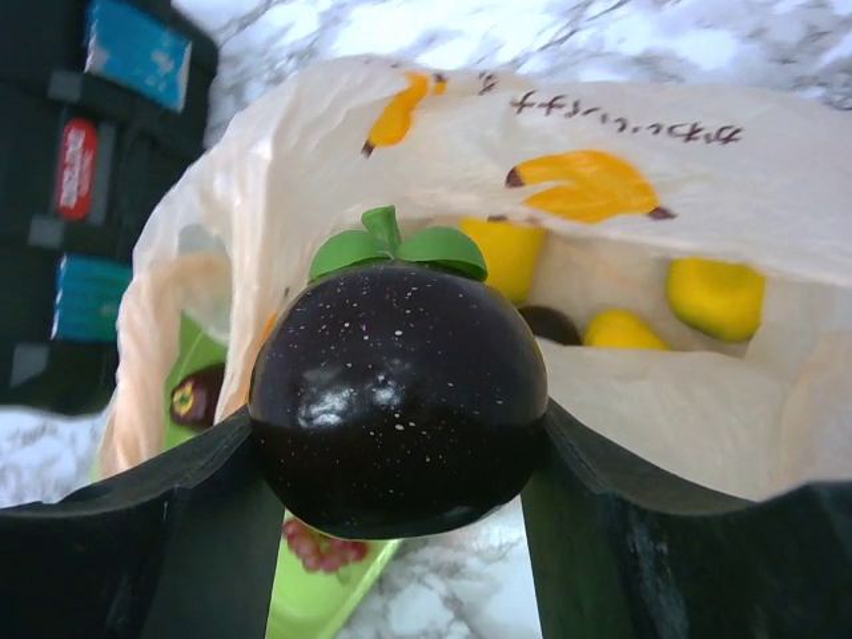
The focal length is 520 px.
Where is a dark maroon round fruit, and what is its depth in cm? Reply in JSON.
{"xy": [397, 386], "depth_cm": 9.6}
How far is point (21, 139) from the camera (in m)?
0.394
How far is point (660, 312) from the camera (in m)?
0.362
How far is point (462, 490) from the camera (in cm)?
10.0
